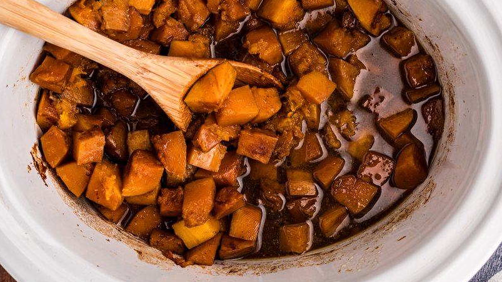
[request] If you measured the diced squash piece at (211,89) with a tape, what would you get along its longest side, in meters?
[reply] The real-world length of the diced squash piece at (211,89) comes to approximately 0.037 meters.
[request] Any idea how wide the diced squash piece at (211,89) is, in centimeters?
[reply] A grasp on the diced squash piece at (211,89) requires a jaw opening of about 1.9 centimeters.
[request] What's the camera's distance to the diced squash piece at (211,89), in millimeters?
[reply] Relative to the camera, the diced squash piece at (211,89) sits at a depth of 353 millimeters.
